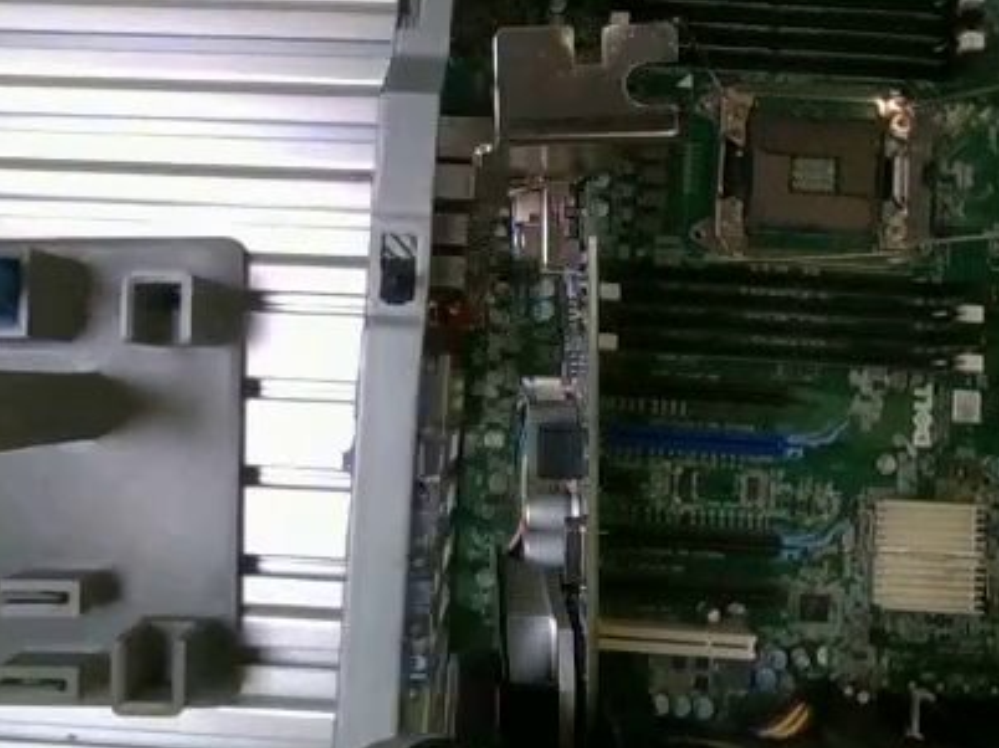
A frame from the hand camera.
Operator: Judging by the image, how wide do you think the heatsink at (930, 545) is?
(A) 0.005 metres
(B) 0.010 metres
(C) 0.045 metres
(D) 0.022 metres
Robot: C
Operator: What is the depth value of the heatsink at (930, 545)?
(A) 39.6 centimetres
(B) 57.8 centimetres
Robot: A
